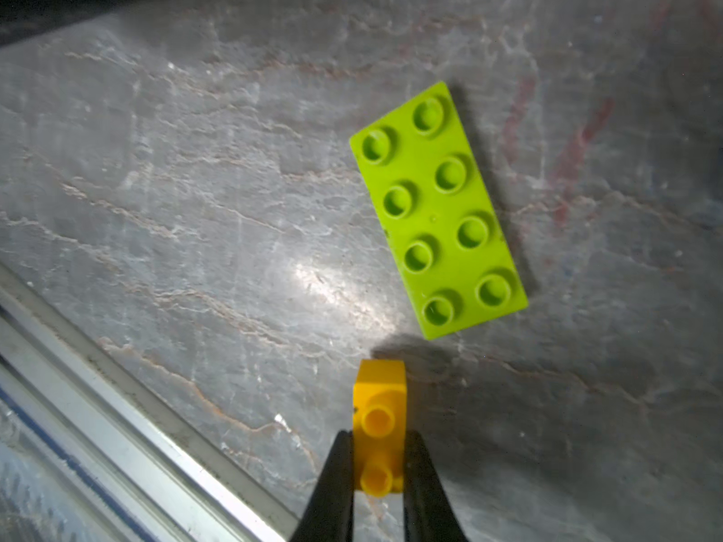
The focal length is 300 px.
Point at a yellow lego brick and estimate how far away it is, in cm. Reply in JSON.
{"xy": [379, 386], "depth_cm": 8.5}
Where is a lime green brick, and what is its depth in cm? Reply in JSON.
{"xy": [413, 153], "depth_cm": 8.4}
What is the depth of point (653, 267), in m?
0.080
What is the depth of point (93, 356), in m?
0.155
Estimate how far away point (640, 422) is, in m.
0.085
